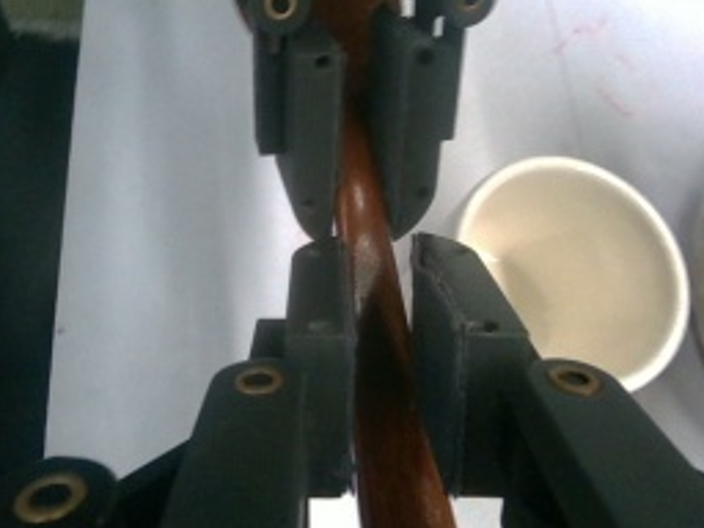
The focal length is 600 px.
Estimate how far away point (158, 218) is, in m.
0.21
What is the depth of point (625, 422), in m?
0.06
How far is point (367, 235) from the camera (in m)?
0.10
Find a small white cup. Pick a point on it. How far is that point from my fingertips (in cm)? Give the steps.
Where the fingertips would meet: at (373, 287), depth: about 11.2 cm
Small white cup: at (573, 240), depth: about 18.1 cm
Ahead = object depth - fingertip depth = 18.1 - 11.2 = 6.9 cm
Right of the fingertips: about 6.6 cm
Down from the fingertips: about -1.0 cm
Straight-line distance = sqrt(ahead^2 + right^2 + down^2) = sqrt(6.9^2 + 6.6^2 + (-1.0)^2) = 9.6 cm
